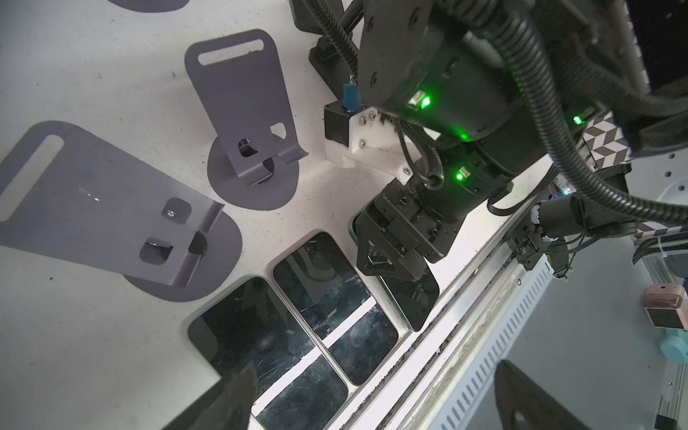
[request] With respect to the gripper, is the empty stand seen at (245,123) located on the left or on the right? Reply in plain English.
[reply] With the gripper as reference, the empty stand seen at (245,123) sits to the left.
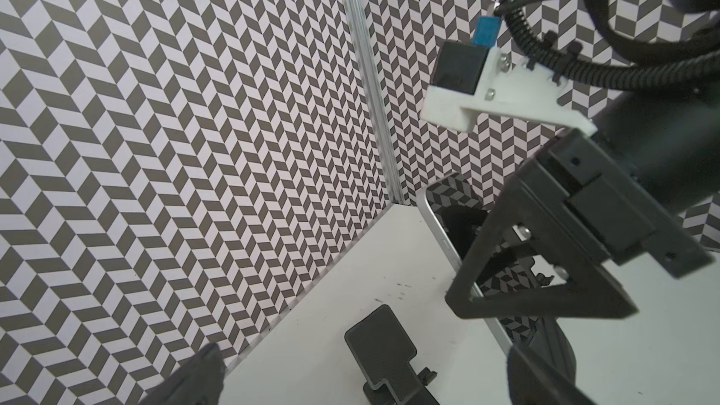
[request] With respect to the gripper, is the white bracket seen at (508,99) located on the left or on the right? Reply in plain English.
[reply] With the gripper as reference, the white bracket seen at (508,99) sits to the right.
